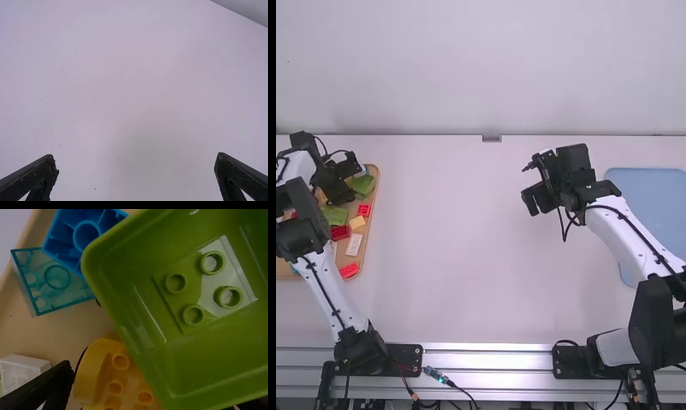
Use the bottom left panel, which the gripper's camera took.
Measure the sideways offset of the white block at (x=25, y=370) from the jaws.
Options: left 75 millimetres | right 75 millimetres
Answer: left 75 millimetres
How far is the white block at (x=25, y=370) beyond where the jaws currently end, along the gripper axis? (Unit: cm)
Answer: 1.0 centimetres
